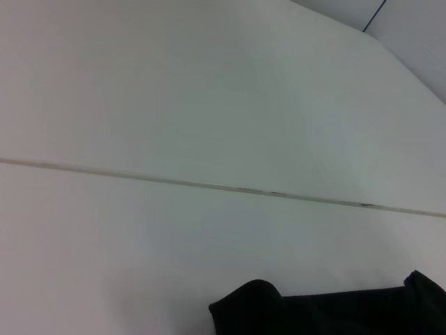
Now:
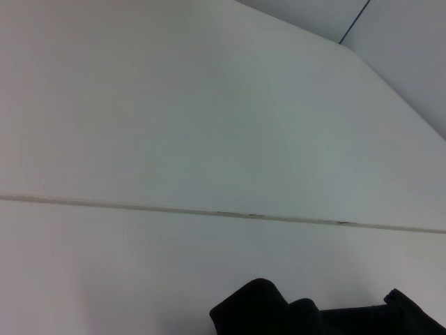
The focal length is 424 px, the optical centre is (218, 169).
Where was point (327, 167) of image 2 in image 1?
[350, 150]
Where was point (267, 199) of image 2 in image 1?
[288, 179]
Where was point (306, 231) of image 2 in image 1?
[328, 211]
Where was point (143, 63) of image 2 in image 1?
[163, 42]
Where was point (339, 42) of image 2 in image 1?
[363, 30]
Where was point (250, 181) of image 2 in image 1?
[270, 160]
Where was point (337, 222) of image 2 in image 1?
[359, 205]
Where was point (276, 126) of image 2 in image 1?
[297, 109]
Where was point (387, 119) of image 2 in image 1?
[411, 107]
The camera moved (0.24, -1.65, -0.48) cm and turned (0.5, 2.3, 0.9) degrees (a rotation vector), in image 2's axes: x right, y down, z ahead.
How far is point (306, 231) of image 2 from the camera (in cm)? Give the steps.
In image 1: (328, 211)
Lens distortion: small
Corrected for the turn = (328, 211) rotated by (-0.5, -2.3, -0.9) degrees = (311, 213)
Shift in y = 213 - 231 = -18 px
Pixels from centre = 213 - 169 = 44 px
Depth = (focal length * move down - pixels from centre * move ahead) / shift = (424 * (-1.65) - 44 * (-0.48)) / (-18) = (-699.6 - (-21.12)) / (-18) = -678.48 / (-18) = 37.7 cm
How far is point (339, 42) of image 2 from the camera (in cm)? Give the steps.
In image 1: (363, 30)
Lens distortion: small
Corrected for the turn = (363, 30) rotated by (-0.5, -2.3, -0.9) degrees = (342, 34)
Shift in y = 34 - 42 = -8 px, too small to triangulate
Estimated depth: about 102.6 cm
